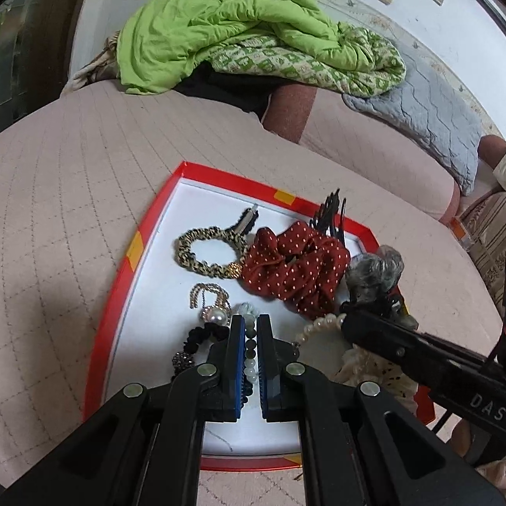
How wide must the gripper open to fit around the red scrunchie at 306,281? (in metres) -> 0.078 metres
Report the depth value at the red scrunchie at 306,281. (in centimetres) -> 17.9 centimetres
